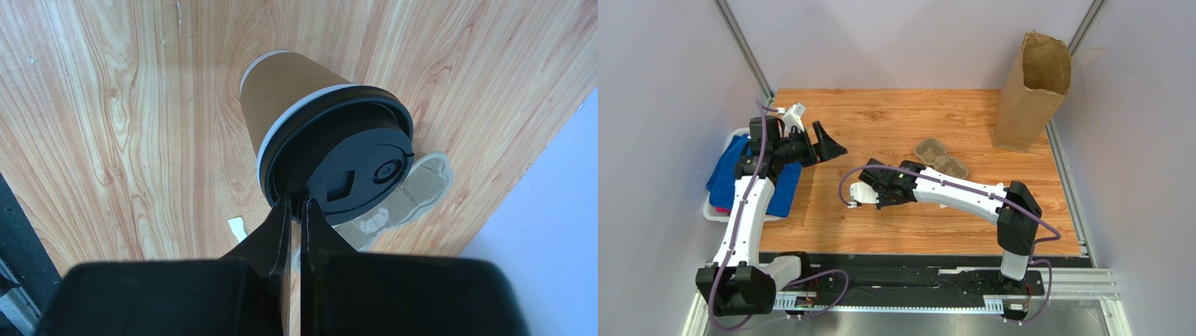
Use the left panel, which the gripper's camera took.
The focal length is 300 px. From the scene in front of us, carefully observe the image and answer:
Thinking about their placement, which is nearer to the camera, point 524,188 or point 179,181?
point 179,181

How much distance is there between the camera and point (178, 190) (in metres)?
0.265

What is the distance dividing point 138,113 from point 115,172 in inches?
2.16

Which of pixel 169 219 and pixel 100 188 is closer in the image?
pixel 100 188

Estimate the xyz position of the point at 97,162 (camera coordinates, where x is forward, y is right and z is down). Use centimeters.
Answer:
(21.9, -14.5, -0.4)

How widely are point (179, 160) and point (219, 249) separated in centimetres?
13.4

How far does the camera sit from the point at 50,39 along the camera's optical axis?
0.165 m

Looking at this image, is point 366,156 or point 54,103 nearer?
point 366,156

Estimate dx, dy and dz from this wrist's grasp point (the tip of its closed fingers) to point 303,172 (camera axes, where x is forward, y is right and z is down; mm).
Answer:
(-12, 4, -14)

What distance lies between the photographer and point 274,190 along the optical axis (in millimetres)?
152

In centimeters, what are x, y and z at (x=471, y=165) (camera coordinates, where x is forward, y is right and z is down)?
(45.0, 26.5, -0.2)

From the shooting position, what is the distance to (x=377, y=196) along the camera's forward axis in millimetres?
175

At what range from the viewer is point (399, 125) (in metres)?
0.163

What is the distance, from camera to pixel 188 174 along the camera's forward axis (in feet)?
0.846

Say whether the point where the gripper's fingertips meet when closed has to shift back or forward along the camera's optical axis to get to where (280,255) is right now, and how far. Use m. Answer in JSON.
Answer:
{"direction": "back", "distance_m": 0.073}

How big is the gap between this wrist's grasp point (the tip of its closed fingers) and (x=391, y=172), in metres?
0.057

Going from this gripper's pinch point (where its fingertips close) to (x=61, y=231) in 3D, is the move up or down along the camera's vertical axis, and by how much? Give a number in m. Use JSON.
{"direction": "down", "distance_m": 0.036}

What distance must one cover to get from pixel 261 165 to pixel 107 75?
0.122 meters

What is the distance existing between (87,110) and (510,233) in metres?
0.709

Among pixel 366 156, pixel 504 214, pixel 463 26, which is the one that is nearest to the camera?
pixel 366 156

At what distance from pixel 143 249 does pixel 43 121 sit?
0.494 ft

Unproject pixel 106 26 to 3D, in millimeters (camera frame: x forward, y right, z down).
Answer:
(171, -108, -81)

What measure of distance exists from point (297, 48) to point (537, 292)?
65.1 centimetres

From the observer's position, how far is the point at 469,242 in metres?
0.677

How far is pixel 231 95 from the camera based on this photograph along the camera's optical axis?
0.749 feet

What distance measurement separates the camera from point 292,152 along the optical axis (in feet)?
0.460

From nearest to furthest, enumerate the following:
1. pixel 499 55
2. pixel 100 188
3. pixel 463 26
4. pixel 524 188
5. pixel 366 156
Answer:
pixel 366 156, pixel 100 188, pixel 463 26, pixel 499 55, pixel 524 188
